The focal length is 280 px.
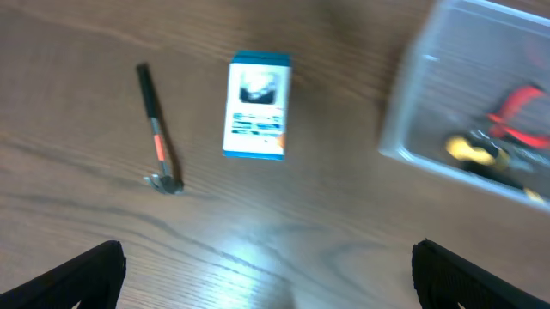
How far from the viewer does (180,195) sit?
1.246 ft

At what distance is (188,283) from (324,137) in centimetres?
26.8

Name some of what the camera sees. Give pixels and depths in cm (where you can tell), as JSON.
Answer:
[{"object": "container", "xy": [408, 121], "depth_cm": 38.1}, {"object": "orange band", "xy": [160, 149]}, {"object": "blue-and-white box", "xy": [256, 106], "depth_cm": 36.5}]

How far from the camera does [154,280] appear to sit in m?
0.372

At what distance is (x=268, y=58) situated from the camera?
0.377m

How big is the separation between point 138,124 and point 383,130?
339 mm

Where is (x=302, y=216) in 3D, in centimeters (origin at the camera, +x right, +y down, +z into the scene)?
(3.3, 8.3, 37.4)

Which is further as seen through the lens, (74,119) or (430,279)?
(74,119)

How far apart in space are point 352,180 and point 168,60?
1.006 ft

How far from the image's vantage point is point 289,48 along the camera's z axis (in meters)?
0.392

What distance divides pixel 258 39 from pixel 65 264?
14.78 inches

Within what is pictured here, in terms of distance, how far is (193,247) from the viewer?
1.228ft

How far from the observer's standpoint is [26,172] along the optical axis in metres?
0.386

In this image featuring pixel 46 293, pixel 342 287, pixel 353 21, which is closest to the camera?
pixel 46 293

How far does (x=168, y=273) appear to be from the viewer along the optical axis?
1.222 ft

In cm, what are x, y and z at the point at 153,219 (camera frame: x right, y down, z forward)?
(-16.8, 8.8, 37.8)

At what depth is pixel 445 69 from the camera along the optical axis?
385mm
